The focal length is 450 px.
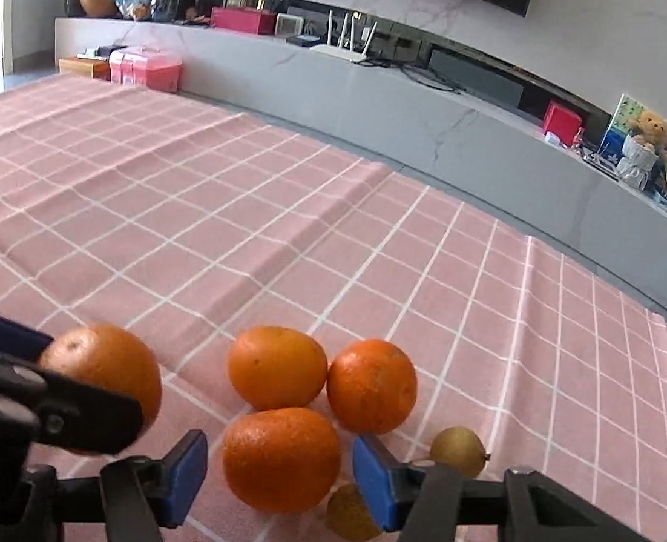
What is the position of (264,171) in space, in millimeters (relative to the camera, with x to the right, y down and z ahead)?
(-60, -90, 393)

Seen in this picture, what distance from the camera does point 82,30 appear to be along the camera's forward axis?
6.063 feet

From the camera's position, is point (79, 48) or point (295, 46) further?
point (79, 48)

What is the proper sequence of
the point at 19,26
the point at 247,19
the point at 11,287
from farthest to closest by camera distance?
the point at 19,26
the point at 247,19
the point at 11,287

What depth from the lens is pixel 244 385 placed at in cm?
18.3

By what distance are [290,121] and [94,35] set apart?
3.929 ft

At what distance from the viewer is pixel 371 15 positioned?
63.17 inches

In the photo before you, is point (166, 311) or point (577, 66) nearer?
point (166, 311)

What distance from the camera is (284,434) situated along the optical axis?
148 mm

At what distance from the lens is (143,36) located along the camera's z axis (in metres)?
1.747

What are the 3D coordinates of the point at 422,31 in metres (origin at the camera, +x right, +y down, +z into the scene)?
(0.361, -0.939, 1.567)

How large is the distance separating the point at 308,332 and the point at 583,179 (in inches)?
56.25

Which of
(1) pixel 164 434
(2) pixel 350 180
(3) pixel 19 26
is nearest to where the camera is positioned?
(1) pixel 164 434

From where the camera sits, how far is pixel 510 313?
312 millimetres

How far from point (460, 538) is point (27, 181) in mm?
390

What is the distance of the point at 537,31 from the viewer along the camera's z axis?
1369 millimetres

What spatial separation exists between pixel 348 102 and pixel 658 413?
1.496 m

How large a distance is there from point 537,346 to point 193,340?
225mm

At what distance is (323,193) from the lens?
38.3 centimetres

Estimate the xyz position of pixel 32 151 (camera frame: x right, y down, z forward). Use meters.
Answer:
(-0.278, -0.125, 0.351)

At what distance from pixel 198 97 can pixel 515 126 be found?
1259 millimetres

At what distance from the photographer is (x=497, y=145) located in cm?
142.3

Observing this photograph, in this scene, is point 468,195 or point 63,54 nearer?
point 468,195
